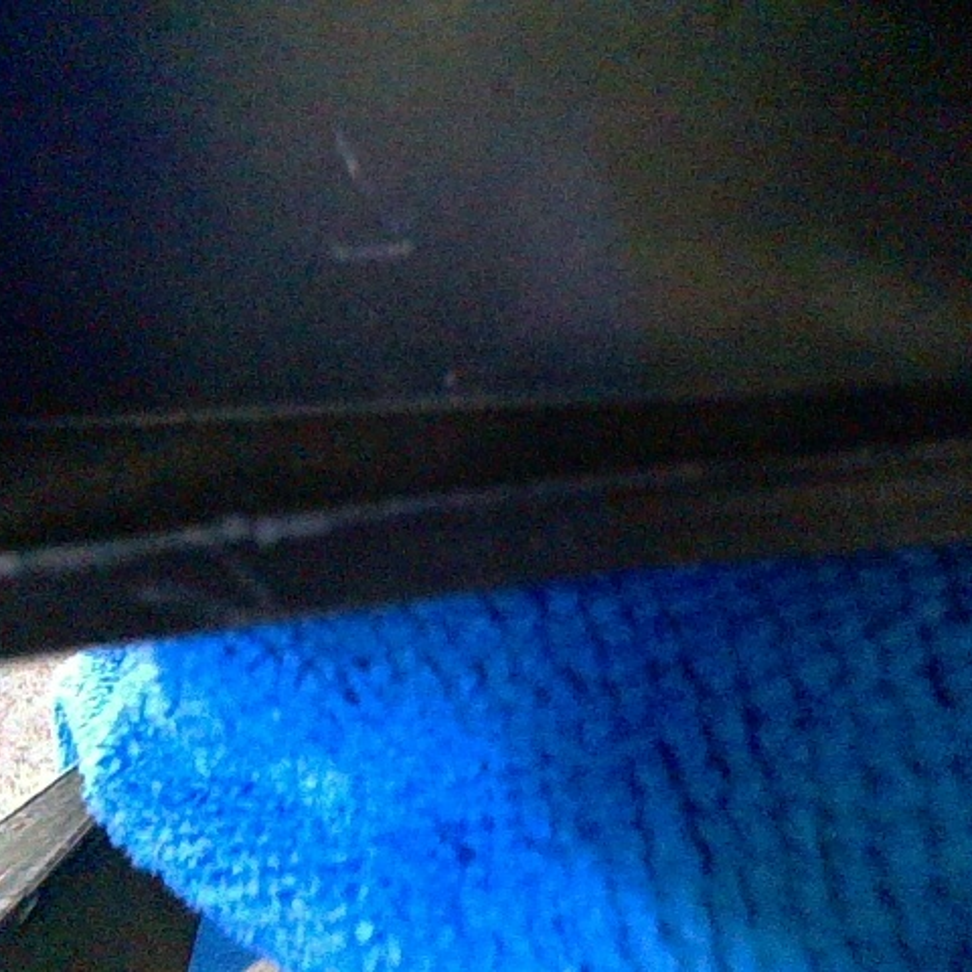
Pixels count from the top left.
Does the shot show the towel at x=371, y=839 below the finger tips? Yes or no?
Yes.

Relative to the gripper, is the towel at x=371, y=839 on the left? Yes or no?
Yes.

